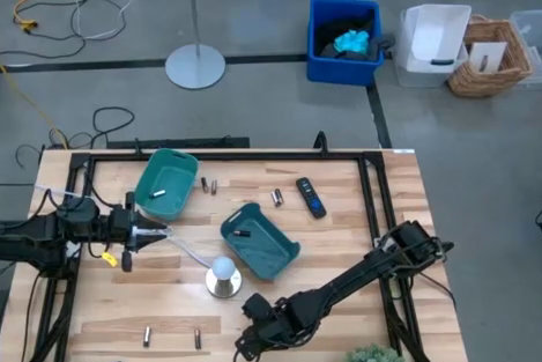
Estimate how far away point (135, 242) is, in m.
0.818
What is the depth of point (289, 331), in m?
0.750
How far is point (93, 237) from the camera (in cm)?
81.0
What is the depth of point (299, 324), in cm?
73.5
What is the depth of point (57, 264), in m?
0.902
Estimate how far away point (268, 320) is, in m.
0.773
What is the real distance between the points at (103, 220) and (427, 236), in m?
0.653
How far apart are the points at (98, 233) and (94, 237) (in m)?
0.015
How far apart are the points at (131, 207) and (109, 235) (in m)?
0.093
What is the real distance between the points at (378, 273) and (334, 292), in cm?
9.1
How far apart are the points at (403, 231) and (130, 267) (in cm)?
55.0
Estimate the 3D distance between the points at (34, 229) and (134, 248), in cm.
21.2
